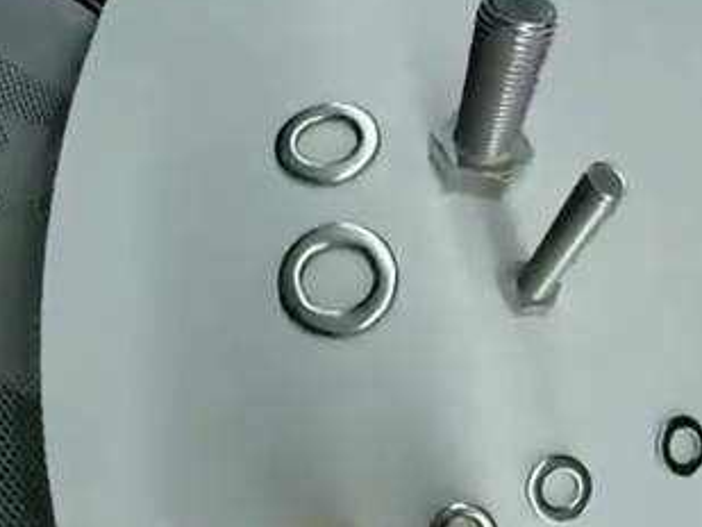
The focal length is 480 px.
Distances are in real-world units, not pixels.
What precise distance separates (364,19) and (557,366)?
16.4cm

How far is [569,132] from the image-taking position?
161 millimetres

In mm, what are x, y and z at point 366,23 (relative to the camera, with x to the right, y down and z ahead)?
(5, -107, 194)

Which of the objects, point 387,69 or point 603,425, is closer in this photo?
point 603,425

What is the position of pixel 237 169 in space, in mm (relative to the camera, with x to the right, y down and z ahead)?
(-40, -34, 164)

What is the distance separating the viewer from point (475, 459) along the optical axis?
11.7 cm

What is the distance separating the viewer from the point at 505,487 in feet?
0.371

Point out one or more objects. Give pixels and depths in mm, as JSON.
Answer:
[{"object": "slim stud", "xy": [566, 237], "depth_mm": 98}, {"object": "thick bolt", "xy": [498, 80], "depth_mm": 112}]

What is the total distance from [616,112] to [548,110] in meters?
0.030

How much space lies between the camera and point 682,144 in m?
0.158

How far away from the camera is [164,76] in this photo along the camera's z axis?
0.194m

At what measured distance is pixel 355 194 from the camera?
0.155 metres

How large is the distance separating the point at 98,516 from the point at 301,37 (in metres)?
0.197

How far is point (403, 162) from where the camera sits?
0.159 m

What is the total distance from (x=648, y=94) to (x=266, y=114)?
0.156 meters

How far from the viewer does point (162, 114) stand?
0.182m

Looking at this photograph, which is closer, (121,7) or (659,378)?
(659,378)
